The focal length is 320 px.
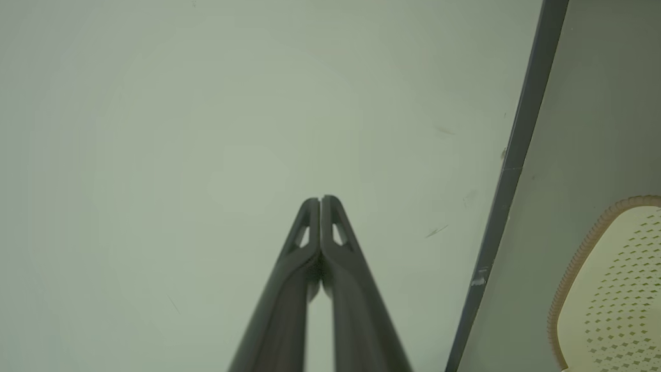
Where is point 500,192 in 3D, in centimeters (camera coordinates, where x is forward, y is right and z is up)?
(72.1, 37.4, -1.3)

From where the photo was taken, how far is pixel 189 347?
0.83 metres

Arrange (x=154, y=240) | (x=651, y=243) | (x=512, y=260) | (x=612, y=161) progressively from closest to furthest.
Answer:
(x=651, y=243) → (x=612, y=161) → (x=154, y=240) → (x=512, y=260)

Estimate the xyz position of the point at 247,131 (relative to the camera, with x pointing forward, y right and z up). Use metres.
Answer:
(0.558, -0.149, 0.099)

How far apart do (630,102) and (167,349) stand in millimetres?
1107

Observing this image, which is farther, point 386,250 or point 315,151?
point 386,250

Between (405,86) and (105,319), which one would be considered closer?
(405,86)

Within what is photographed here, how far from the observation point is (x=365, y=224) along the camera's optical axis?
718mm

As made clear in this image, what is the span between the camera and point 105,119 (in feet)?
1.61

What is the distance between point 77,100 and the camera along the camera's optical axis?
466 mm

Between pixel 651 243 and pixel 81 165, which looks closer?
pixel 651 243

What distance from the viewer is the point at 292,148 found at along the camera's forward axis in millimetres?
591

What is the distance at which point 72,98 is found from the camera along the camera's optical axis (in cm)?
46.3

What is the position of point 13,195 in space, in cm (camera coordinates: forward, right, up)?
(51.3, -58.2, -1.7)

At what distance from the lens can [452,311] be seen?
0.95 m

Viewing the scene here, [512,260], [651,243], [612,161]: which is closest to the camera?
[651,243]

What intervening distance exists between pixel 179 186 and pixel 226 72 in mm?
235

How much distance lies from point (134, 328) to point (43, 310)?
0.21m

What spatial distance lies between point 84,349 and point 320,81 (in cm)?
89.4

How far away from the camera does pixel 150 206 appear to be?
0.58m

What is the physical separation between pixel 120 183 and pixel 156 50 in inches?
9.90

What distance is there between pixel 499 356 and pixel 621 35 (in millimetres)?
772

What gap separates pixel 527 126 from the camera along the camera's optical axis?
0.64 m
